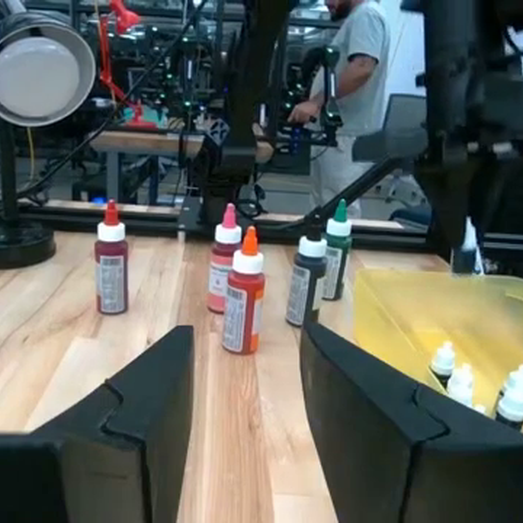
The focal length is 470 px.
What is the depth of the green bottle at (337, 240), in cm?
57.0
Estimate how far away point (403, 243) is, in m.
0.781
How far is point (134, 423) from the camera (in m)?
0.063
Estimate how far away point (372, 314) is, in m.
0.429
